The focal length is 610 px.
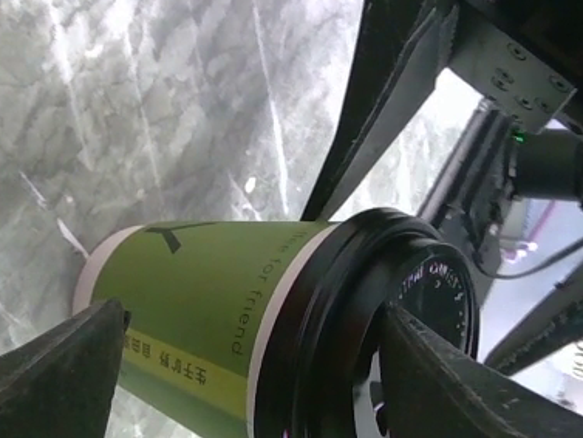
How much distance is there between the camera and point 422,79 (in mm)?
193

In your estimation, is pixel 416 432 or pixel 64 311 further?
pixel 64 311

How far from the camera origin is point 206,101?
26.1 cm

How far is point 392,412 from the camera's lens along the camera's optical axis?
5.16 inches

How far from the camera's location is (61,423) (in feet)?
0.347

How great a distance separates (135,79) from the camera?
23.0 cm

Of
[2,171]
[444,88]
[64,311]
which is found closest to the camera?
[2,171]

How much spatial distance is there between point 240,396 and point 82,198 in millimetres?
104

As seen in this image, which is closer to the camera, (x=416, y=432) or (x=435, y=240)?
(x=416, y=432)

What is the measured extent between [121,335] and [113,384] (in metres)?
0.014

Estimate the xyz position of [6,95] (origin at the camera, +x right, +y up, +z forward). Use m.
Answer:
(-0.090, 0.039, 0.190)

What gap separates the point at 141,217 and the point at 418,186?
0.805 feet

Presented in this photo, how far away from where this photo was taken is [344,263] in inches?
5.91

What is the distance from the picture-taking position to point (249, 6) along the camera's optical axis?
277mm

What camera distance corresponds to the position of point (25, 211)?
0.199 metres

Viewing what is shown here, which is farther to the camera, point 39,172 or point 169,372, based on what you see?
point 39,172

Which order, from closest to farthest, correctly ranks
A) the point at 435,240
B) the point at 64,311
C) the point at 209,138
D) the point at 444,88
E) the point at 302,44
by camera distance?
the point at 435,240 → the point at 64,311 → the point at 209,138 → the point at 302,44 → the point at 444,88

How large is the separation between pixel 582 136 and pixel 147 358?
0.511 ft

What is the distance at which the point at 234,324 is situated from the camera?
15.7cm

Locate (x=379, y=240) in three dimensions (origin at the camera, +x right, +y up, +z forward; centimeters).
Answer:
(2.3, -0.6, 15.8)

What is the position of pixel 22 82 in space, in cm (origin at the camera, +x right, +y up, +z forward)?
(-8.7, 4.4, 19.4)

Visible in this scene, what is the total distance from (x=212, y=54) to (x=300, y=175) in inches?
3.34
